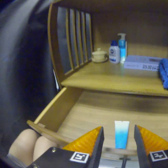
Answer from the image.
Question: Range to the flat book at (141, 62)?
Answer: 38.2 cm

Question: Give me the range from the camera to point (114, 65).
Answer: 47.7 cm

Question: Along the viewing direction, how far away is the small lidded cup at (99, 55)?
Answer: 53.2 cm

Question: Which of these two is further from the camera: point (138, 29), the countertop at (110, 79)?
Answer: Point (138, 29)

